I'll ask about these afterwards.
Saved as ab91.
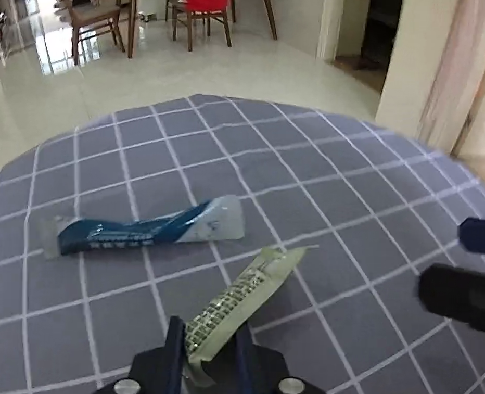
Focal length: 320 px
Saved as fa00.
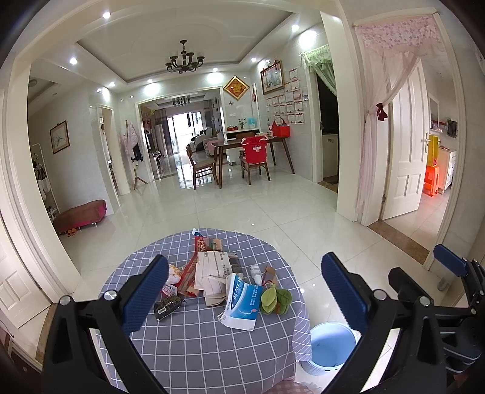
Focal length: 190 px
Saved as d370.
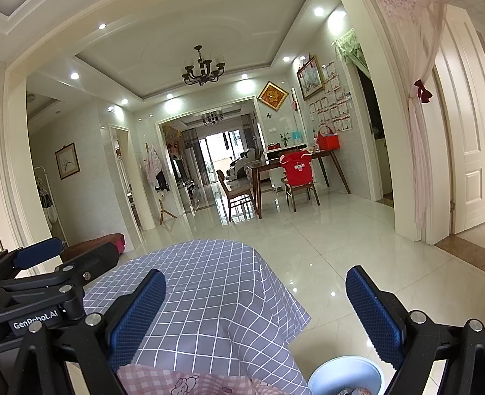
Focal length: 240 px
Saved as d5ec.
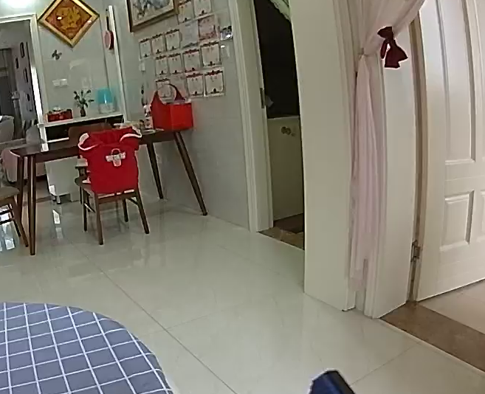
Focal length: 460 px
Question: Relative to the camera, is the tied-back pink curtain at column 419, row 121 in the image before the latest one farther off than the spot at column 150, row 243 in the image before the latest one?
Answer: no

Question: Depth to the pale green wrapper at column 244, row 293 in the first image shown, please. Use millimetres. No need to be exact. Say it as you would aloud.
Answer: one hundred eighteen millimetres

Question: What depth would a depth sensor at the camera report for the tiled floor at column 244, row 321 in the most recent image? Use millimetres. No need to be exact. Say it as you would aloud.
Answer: one thousand nine hundred seventy-three millimetres

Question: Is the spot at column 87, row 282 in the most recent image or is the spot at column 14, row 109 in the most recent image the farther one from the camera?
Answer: the spot at column 14, row 109 in the most recent image

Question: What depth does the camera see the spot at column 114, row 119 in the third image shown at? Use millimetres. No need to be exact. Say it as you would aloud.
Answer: three thousand five hundred eighty-nine millimetres

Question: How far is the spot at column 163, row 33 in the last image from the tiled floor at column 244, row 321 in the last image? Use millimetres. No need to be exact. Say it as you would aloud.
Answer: two thousand six hundred twenty-two millimetres

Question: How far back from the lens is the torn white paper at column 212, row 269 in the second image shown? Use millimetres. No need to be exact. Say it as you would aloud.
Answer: four hundred nineteen millimetres

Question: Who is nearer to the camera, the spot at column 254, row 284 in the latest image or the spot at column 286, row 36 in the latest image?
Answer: the spot at column 254, row 284 in the latest image

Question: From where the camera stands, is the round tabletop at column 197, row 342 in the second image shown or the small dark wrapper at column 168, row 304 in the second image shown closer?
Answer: the round tabletop

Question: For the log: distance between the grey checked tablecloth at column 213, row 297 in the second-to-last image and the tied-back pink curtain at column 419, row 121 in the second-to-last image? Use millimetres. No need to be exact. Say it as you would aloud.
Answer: one thousand six hundred twenty millimetres

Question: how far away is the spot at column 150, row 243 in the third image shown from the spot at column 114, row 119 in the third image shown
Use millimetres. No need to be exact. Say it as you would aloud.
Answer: two thousand two hundred forty-seven millimetres

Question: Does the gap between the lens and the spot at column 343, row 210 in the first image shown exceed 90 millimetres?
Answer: yes

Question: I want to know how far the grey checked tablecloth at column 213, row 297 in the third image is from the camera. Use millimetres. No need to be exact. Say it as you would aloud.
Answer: five hundred four millimetres

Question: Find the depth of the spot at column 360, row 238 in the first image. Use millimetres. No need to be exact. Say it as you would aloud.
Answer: one hundred sixty-six millimetres

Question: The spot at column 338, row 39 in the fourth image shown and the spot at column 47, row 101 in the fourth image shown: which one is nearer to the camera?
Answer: the spot at column 338, row 39 in the fourth image shown

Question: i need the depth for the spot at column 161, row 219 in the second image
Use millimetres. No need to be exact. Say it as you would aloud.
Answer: two thousand three hundred forty-two millimetres

